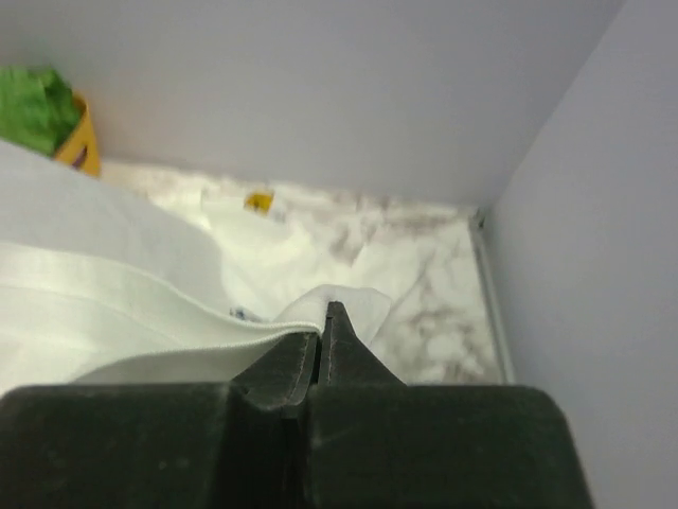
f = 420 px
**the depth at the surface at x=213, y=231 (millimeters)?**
Close to 612mm.

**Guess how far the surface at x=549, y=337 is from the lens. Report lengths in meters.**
About 0.546m.

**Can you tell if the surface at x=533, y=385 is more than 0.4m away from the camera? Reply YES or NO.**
YES

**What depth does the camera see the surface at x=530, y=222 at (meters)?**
Maybe 0.621m.

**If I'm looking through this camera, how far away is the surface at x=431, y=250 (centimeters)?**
The camera is 65.3cm from the surface at x=431, y=250.

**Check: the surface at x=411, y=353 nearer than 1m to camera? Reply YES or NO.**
YES

